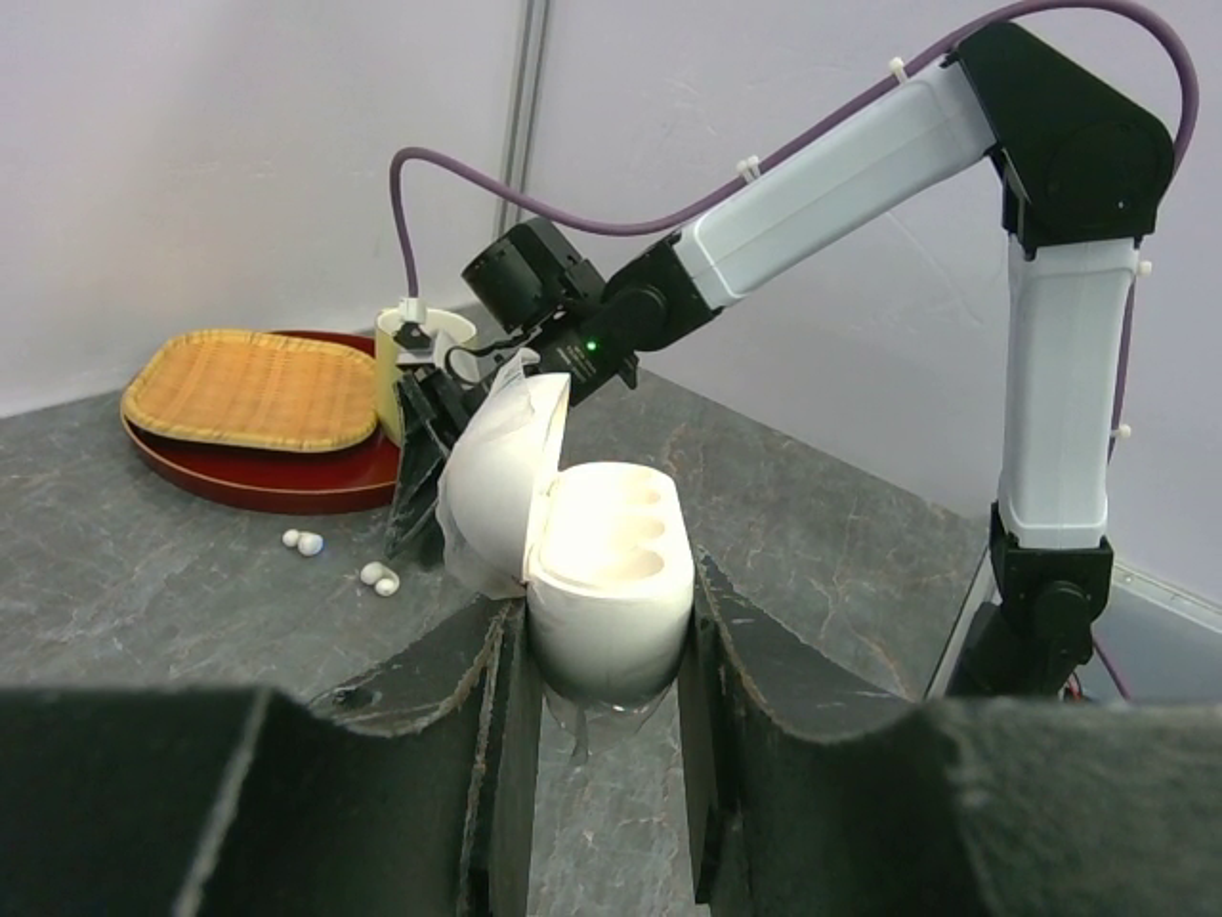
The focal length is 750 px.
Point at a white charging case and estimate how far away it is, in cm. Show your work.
Position in the image: (587, 539)
Endpoints: (465, 436), (681, 652)
Apparent span = sqrt((681 - 465)^2 + (652 - 436)^2) = 305 px
True span: about 5.1 cm
Distance from the camera = focal length * true span / apparent span = 750 * 5.1 / 305 = 12.5 cm
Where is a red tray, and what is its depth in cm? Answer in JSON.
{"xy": [350, 478], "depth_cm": 61.8}
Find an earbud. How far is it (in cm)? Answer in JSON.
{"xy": [375, 574], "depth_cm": 52.4}
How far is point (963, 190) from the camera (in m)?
0.73
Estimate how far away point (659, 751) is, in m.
0.46
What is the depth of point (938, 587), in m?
0.67
